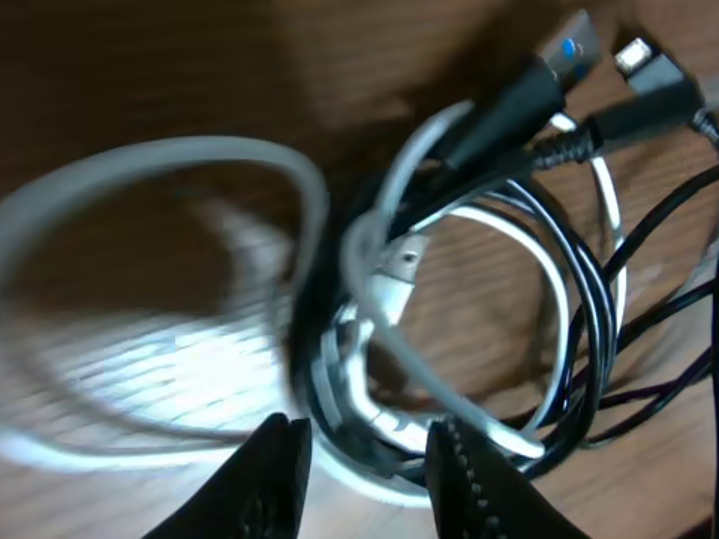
Tell me which of the point at (12,478) and the point at (457,481) sits nearer to the lens.
=> the point at (457,481)
If I'm looking through this camera, how far away is the point at (686,376)?
=> ~19.6cm
how far the point at (158,464) from the point at (569,184)
=> ~13.0cm
How far is the point at (519,286) from me, looking through this camera?
=> ~14.3cm
Which object lies further away from the lens, the point at (569,184) or the point at (204,119)?
=> the point at (569,184)
depth from camera for the point at (158,464)
=> ~11.9cm
